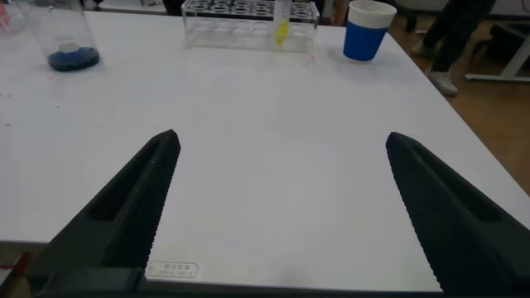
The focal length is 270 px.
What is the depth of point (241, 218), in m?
0.24
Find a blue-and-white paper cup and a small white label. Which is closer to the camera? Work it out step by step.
Blue-and-white paper cup: at (370, 13), depth ≈ 42.6 cm
Small white label: at (174, 270), depth ≈ 20.7 cm
Compare the depths: 20.7 < 42.6
Answer: small white label
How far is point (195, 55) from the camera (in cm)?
48.7
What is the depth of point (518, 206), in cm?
27.1
